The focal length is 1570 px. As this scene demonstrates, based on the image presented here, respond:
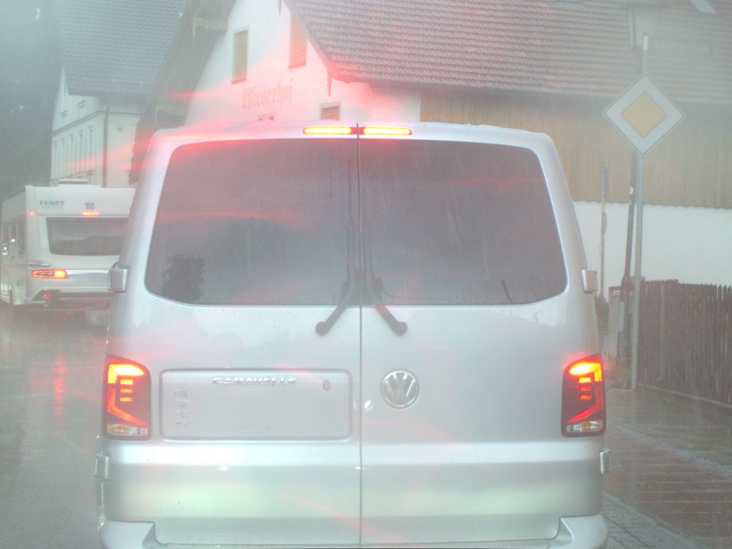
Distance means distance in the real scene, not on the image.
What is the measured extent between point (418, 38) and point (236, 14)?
8301 millimetres

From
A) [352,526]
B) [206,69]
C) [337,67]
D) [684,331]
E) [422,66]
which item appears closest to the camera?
[352,526]

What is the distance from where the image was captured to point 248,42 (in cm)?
3970

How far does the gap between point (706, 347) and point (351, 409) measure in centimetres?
972

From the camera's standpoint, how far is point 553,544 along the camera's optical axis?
209 inches

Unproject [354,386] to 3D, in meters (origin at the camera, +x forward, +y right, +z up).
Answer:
(5.26, -0.04, -0.37)

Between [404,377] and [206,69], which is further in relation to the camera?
[206,69]

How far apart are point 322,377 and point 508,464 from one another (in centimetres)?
69

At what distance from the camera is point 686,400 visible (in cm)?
1475

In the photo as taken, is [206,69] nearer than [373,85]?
No

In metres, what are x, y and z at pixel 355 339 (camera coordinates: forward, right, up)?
(5.28, -0.04, -0.22)

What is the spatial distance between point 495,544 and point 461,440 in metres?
0.36

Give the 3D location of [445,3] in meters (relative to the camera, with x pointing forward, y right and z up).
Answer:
(35.16, 1.79, 6.04)

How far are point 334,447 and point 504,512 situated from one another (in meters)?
0.61

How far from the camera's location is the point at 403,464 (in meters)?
5.27

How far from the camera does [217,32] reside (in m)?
40.5

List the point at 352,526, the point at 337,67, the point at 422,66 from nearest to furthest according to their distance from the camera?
the point at 352,526, the point at 422,66, the point at 337,67

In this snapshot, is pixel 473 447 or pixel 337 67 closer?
pixel 473 447

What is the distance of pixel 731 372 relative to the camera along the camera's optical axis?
1350 cm

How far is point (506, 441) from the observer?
533cm

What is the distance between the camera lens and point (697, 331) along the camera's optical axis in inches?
565

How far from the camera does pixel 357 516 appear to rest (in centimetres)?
524

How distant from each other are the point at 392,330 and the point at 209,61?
121 ft
